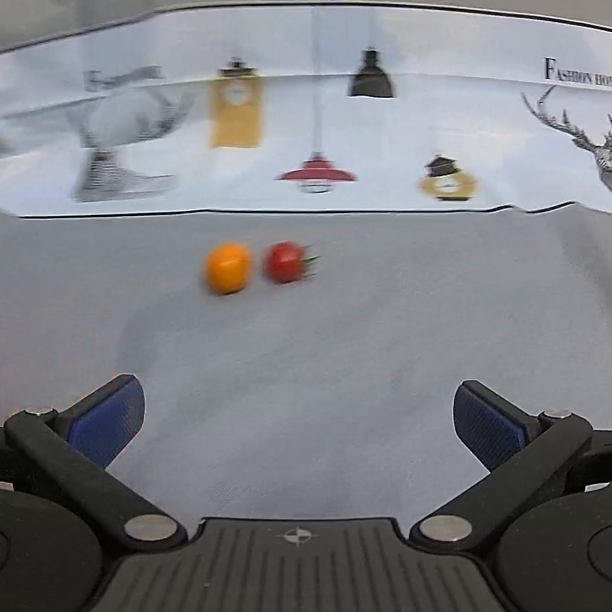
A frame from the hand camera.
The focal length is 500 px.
Need depth of the orange fruit at (228,262) from the camera. Report lengths in inches. Just the number.
15.0
Need depth of the tomato at (284,265) from the camera. Report lengths in inches. Just the number.
15.3
gripper aperture needed for the tomato at (284,265), in inches? Just the number.
1.4
What width must the gripper clear to close on the orange fruit at (228,262), in inches? Just the number.
1.4
